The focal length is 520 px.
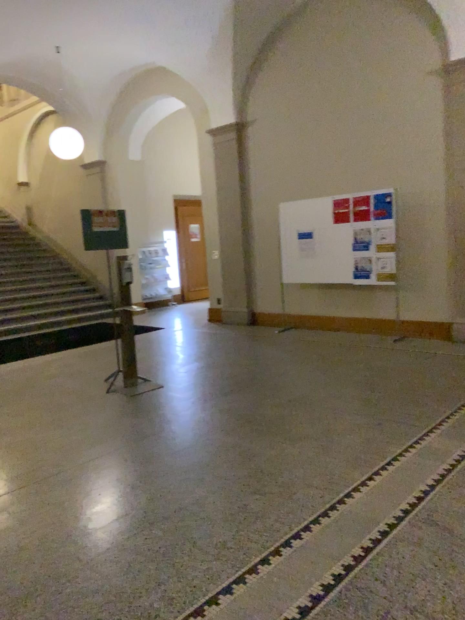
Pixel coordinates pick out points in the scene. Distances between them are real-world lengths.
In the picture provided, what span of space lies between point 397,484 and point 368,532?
47 centimetres

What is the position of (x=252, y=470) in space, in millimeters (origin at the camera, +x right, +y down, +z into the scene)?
(125, 1017, 3154)

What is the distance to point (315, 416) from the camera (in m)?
4.01

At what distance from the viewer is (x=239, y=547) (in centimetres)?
236

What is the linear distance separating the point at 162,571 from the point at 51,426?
89.9 inches

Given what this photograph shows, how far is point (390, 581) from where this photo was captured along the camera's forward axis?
2.07 meters

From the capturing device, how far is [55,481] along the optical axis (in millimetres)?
3158

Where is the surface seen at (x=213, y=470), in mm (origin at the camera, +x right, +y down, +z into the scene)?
(-113, 1028, 3189)

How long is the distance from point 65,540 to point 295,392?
2573 mm

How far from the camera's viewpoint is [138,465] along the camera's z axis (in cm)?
332

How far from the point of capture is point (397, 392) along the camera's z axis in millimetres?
4395

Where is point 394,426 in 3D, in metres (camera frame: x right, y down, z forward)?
(1.16, 0.87, 3.66)

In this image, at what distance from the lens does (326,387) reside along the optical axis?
186 inches

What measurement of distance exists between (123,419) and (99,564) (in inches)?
77.5

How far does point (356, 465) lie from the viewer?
3.11 m

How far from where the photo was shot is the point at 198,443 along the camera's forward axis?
3.63m

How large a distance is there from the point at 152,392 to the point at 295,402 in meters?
1.40
